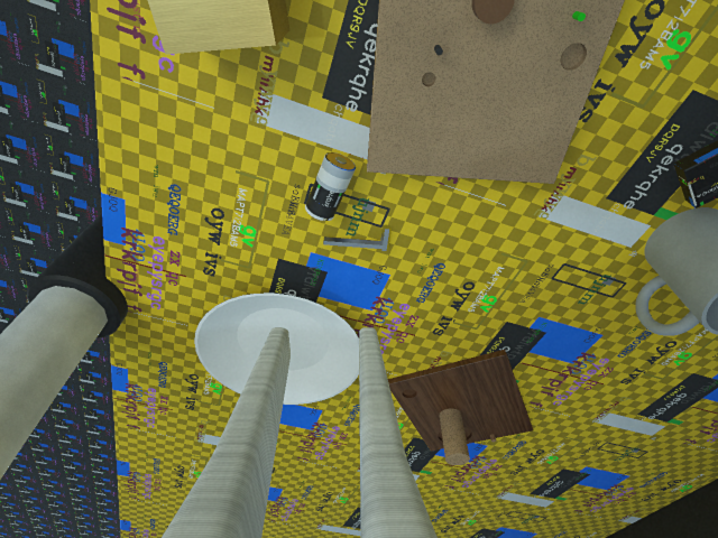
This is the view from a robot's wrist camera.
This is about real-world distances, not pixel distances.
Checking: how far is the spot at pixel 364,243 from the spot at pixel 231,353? around 217 millimeters
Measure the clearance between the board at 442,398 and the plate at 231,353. around 51 millimeters
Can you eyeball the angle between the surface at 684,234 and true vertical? around 0°
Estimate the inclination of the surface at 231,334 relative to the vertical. around 67°
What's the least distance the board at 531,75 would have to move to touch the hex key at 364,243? around 56 millimeters
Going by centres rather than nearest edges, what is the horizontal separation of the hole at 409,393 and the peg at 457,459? around 72 millimeters
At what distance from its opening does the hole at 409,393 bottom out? around 4 millimeters
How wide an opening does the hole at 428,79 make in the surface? around 10 millimeters
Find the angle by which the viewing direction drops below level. around 52°
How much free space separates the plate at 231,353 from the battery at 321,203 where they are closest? around 91 millimeters
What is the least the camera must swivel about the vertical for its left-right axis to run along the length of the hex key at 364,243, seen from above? around 4°
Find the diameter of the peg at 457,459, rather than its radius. around 29 millimeters
